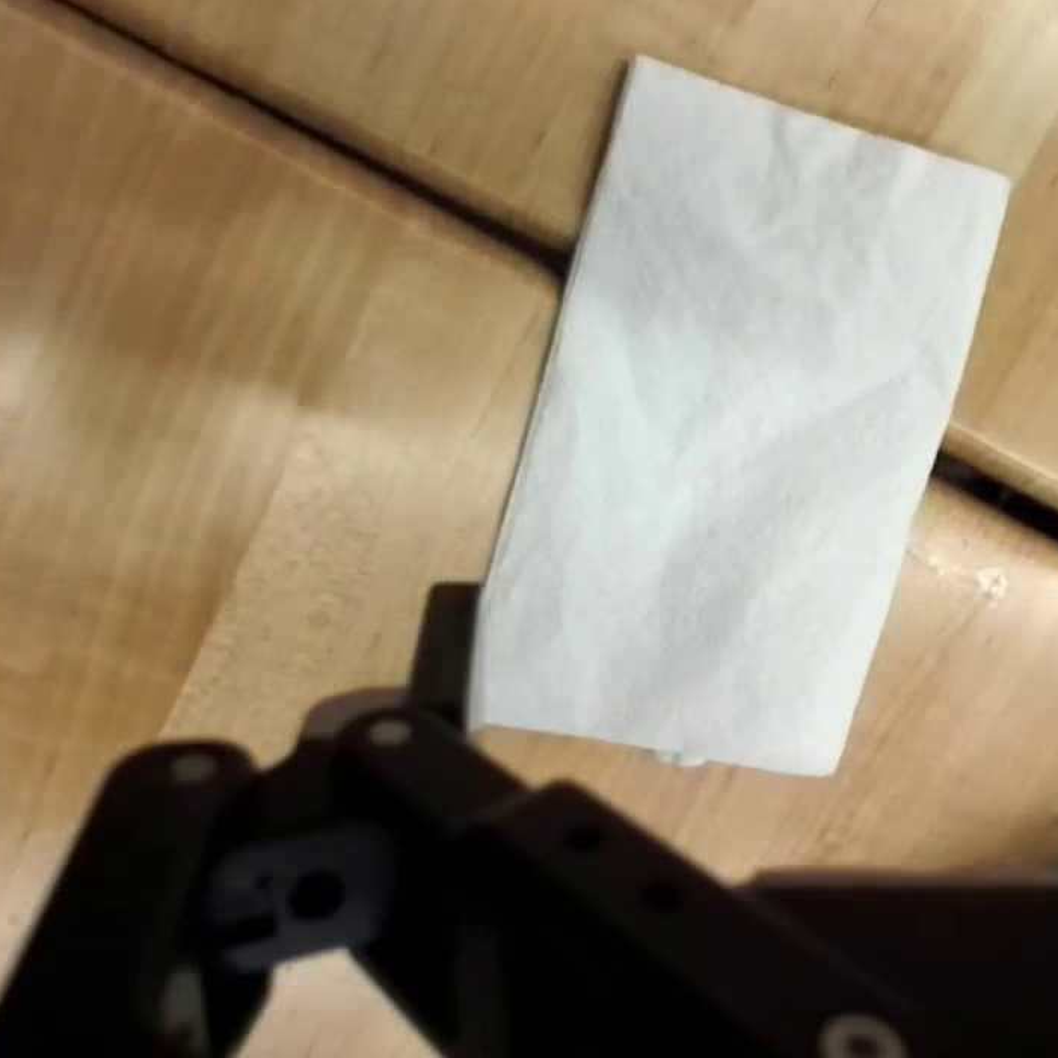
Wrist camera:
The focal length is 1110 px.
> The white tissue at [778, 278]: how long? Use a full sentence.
The maximum extent of the white tissue at [778, 278] is roughly 14.6 cm.
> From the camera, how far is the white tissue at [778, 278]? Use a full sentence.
The camera sees the white tissue at [778, 278] at a depth of 23.4 cm.
